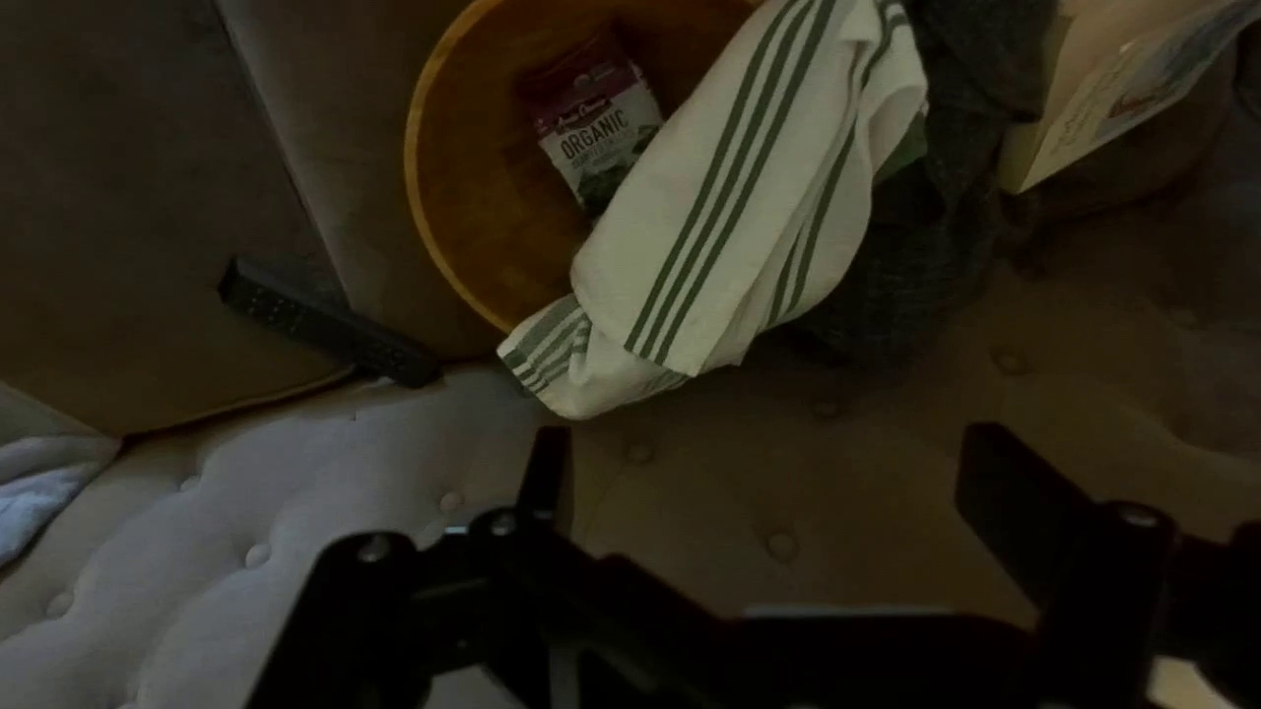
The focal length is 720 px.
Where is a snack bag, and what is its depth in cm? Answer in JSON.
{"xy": [597, 123], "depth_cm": 52.1}
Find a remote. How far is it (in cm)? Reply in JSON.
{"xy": [325, 320], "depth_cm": 62.3}
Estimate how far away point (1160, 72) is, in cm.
46.2
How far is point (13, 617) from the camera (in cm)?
59.0
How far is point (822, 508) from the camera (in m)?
0.533
